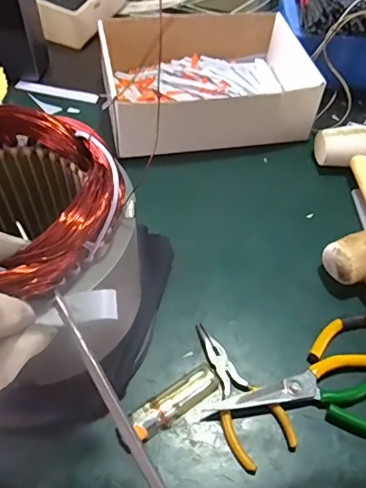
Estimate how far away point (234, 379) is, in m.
0.373
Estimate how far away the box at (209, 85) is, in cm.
57.7
